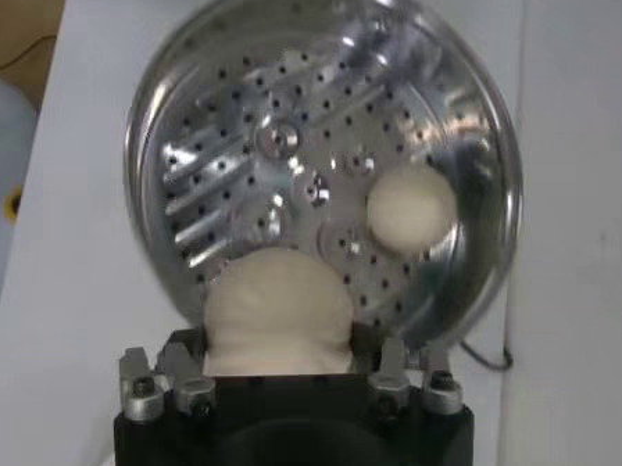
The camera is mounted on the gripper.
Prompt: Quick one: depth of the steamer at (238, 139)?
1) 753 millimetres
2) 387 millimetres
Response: 2

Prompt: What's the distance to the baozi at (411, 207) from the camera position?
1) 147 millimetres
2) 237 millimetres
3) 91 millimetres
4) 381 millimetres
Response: 4

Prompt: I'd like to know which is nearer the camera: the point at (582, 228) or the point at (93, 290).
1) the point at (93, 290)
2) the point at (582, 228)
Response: 1

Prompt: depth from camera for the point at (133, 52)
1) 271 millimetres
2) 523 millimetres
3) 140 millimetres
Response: 2

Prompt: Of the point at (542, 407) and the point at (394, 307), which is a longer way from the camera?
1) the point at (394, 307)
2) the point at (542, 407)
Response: 2

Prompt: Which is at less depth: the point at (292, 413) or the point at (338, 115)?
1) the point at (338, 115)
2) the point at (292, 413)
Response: 2

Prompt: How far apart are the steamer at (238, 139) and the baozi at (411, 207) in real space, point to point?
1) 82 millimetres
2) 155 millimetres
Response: 2

